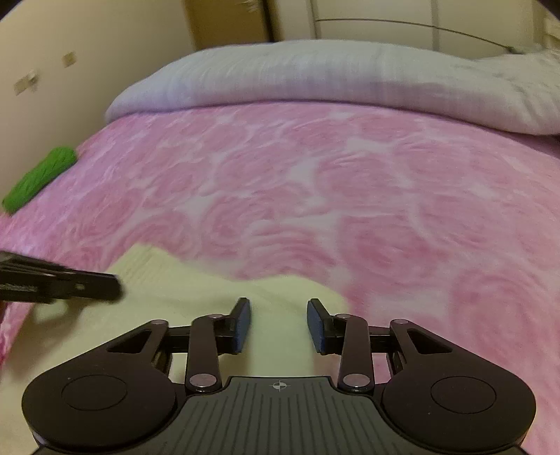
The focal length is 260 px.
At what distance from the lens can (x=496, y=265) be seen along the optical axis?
0.184 meters

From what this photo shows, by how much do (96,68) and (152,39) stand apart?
0.489m

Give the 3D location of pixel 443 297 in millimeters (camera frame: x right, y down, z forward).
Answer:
(135, 40, 177)

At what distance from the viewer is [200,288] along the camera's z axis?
0.178 m

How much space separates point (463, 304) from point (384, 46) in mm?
752

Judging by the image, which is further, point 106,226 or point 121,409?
point 106,226

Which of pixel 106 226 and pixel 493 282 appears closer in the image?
pixel 493 282

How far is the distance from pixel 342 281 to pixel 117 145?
2.253ft

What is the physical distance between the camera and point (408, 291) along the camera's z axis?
187 mm

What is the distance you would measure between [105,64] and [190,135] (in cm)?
145.6

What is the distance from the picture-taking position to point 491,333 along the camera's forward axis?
0.469ft

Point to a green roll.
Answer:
(39, 179)

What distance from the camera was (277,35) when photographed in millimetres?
1421

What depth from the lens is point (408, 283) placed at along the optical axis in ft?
0.634

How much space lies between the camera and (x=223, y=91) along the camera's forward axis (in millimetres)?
599

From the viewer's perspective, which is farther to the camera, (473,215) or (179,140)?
(179,140)

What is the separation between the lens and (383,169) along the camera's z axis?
31.6cm

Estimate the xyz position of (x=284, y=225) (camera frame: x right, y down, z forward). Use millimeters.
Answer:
(9, -22, 266)
